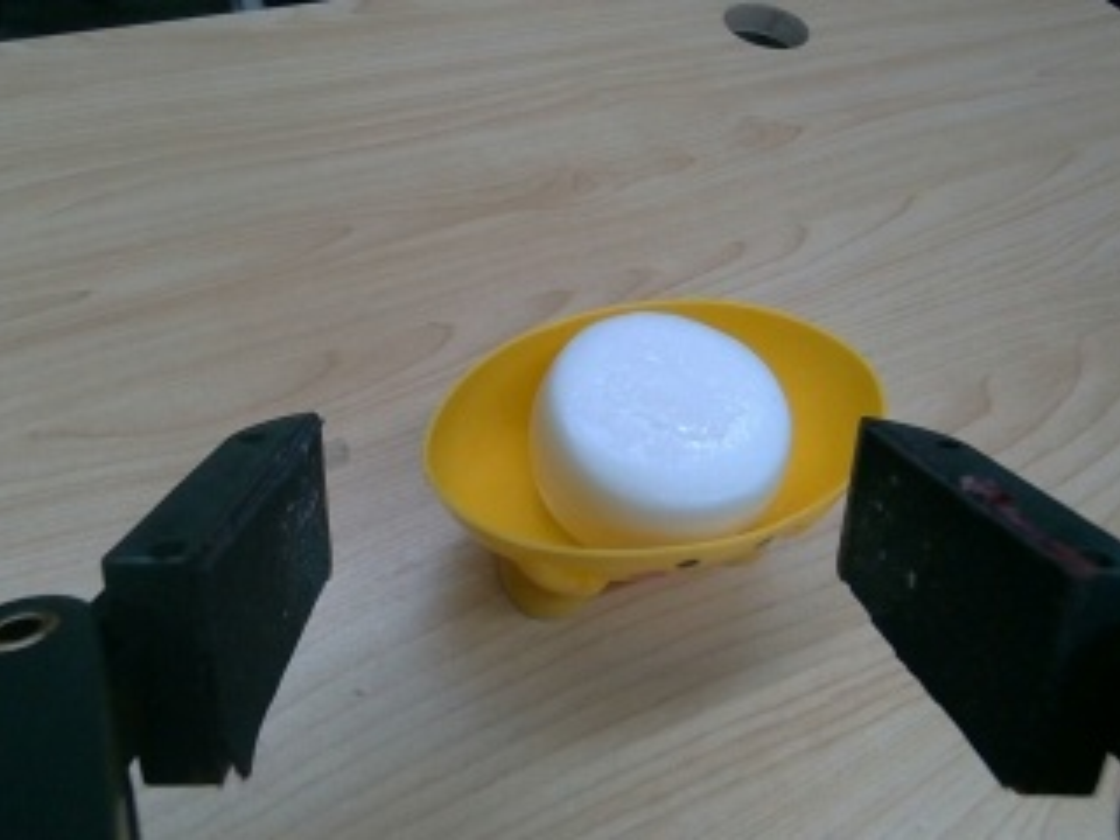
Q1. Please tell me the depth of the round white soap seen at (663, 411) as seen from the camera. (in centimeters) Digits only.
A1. 18.7

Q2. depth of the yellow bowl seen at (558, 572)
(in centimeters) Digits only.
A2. 18.3

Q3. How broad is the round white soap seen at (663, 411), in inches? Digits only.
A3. 2.5

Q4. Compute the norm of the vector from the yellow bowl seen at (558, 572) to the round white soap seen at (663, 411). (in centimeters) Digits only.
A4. 4.7

